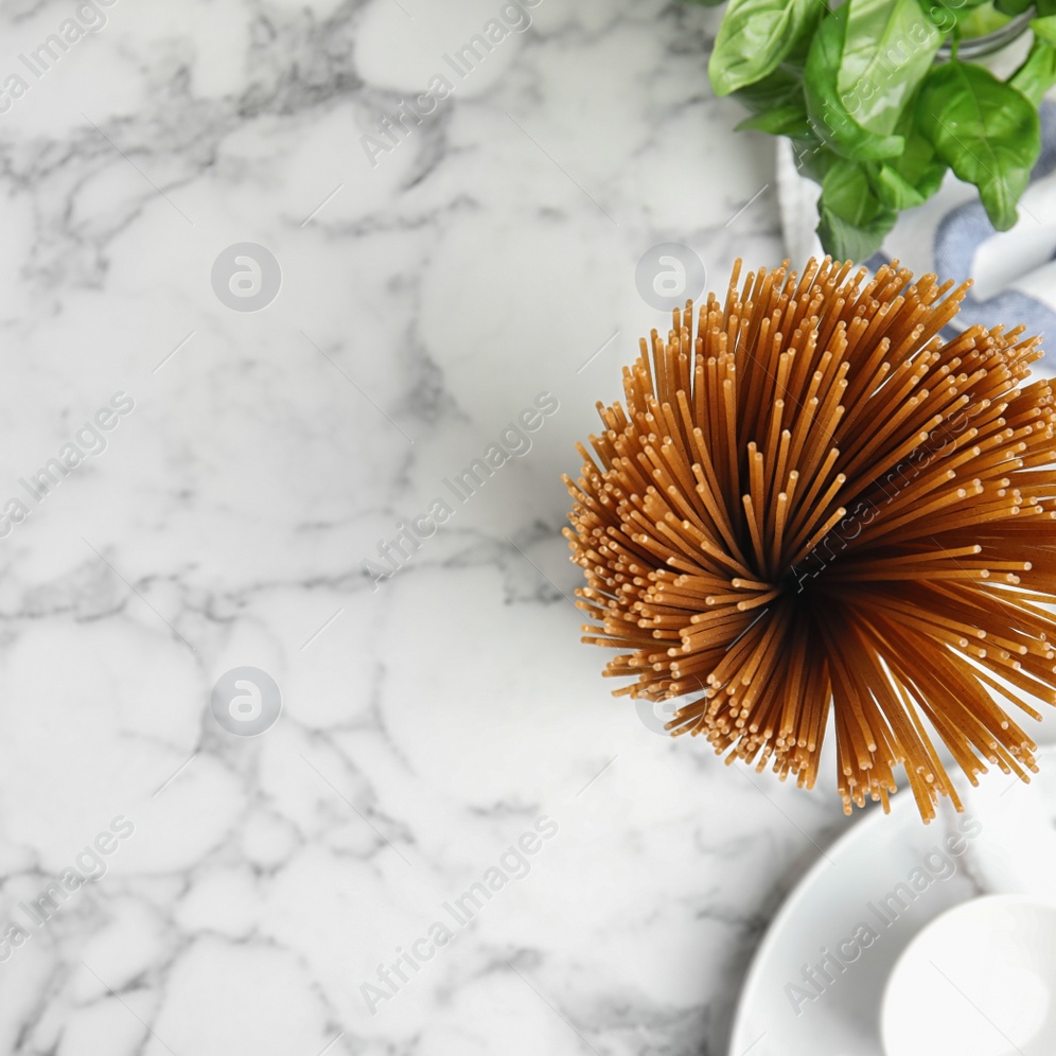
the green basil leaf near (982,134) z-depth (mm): 397
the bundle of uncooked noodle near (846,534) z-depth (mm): 378
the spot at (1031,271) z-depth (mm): 474
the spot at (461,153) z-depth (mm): 479
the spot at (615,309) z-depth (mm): 476
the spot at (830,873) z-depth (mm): 463
